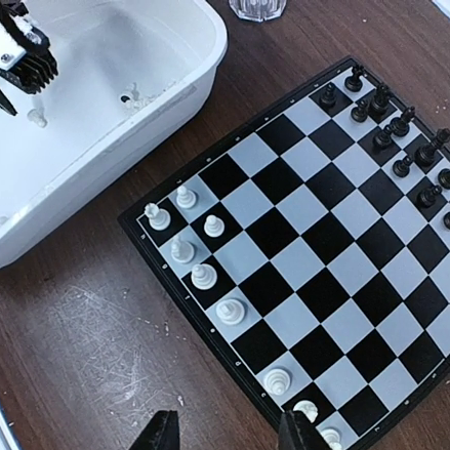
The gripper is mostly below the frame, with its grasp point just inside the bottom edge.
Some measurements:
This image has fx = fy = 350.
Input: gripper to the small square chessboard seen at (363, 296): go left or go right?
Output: Right, as far as I can tell.
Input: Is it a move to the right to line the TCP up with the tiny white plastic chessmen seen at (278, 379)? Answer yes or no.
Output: yes
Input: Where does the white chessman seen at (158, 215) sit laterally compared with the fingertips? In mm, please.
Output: About 54 mm left.
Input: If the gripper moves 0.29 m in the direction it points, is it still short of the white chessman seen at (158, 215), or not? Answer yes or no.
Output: no
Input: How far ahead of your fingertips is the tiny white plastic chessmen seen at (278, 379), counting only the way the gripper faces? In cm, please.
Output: 12.0 cm more.
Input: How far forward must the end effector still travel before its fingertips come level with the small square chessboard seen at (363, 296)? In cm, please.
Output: Roughly 15.4 cm.
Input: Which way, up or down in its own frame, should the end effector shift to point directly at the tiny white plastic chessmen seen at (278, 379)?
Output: Shift down.
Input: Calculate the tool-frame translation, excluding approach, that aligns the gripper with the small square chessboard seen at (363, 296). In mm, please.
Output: You'd move 107 mm right and 53 mm down.
